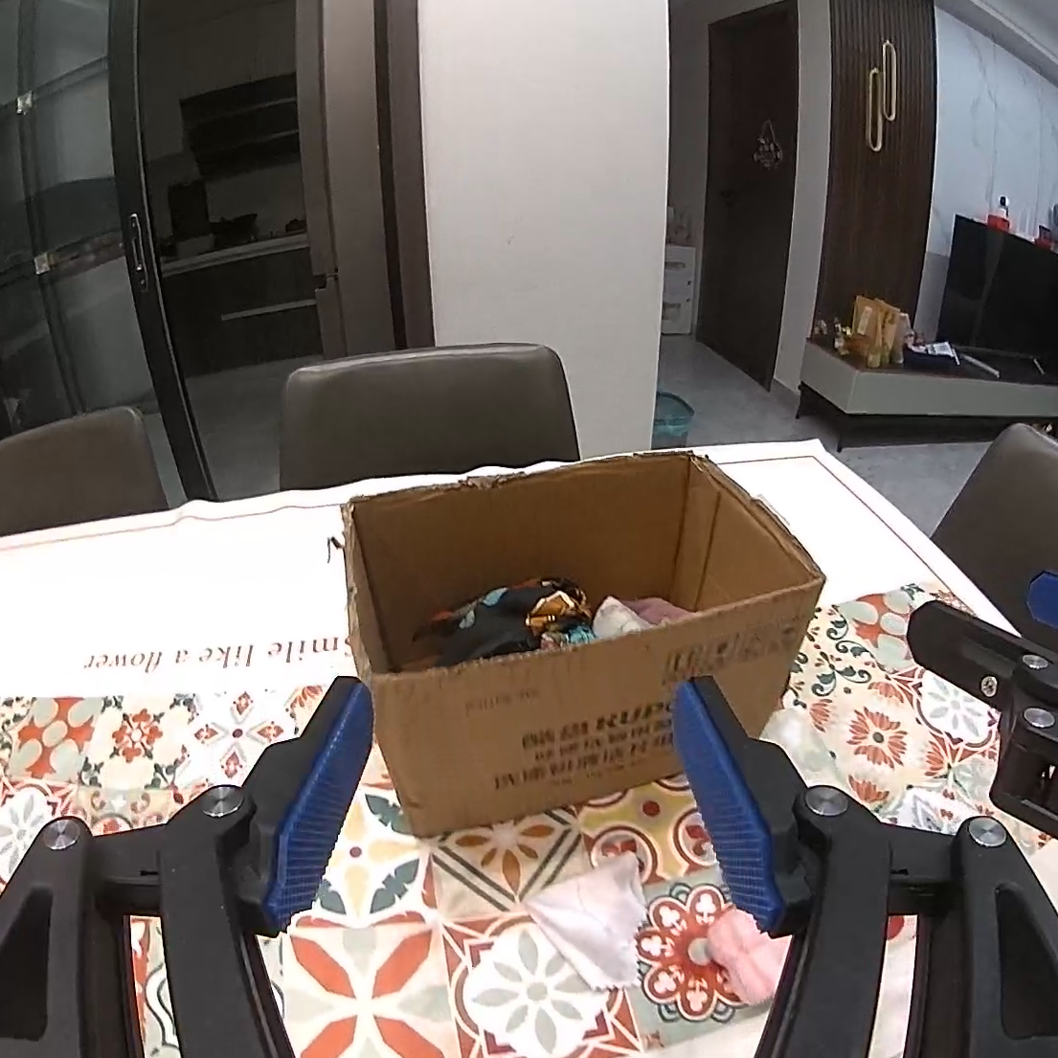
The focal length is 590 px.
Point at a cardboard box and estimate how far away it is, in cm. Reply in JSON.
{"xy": [516, 733], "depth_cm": 26.8}
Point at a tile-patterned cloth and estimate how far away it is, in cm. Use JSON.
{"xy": [420, 972], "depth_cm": 24.8}
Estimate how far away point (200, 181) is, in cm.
268.9
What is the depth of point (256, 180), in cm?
279.1
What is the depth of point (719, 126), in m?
2.705
